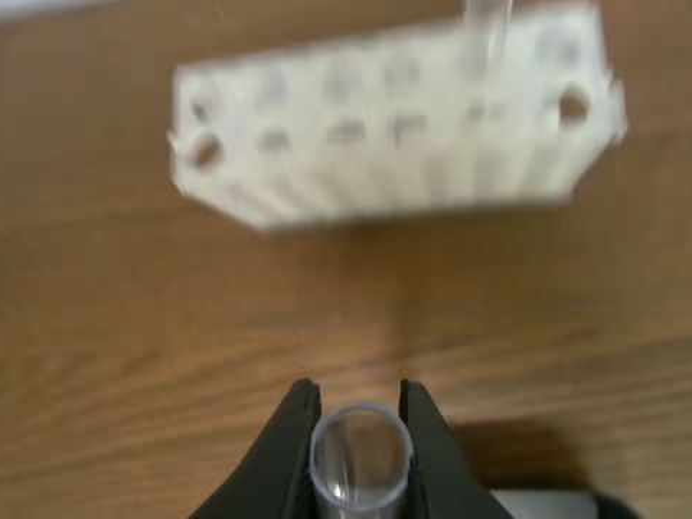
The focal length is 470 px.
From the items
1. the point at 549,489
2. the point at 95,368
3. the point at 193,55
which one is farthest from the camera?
the point at 193,55

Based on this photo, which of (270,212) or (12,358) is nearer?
(270,212)

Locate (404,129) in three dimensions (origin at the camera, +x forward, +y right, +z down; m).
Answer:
(0.196, 0.024, -0.054)

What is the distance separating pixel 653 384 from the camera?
9.35 inches

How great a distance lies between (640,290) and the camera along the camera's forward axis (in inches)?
9.69

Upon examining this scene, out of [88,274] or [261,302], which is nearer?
[261,302]

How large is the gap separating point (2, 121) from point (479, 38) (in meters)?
0.359

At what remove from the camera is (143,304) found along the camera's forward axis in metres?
0.311

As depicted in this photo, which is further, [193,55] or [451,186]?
[193,55]

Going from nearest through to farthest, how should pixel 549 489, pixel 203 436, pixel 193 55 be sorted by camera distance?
pixel 549 489
pixel 203 436
pixel 193 55

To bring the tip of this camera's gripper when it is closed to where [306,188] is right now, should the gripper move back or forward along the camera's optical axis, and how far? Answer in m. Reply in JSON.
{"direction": "forward", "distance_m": 0.142}

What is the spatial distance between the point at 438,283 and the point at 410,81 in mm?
118

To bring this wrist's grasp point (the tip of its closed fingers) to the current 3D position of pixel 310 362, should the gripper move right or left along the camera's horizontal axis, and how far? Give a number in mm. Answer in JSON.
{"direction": "left", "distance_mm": 24}

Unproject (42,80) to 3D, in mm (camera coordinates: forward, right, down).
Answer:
(362, -229, -136)

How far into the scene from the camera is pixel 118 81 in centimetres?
34.5

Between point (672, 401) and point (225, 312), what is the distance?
253 mm

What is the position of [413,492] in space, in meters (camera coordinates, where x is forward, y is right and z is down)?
(0.064, 0.009, 0.032)

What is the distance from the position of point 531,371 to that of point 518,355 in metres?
0.011

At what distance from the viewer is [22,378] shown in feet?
1.058

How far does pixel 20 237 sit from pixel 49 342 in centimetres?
8.1

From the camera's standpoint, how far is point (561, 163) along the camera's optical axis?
0.214 metres

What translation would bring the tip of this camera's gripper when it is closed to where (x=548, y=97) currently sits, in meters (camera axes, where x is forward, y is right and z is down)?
(0.085, 0.077, -0.096)

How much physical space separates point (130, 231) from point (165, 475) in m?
0.158

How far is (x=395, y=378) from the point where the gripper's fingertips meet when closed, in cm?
17.3

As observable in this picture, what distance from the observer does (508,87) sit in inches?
7.37

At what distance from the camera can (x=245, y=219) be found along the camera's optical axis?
11.36 inches

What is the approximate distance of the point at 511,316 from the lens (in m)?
0.259
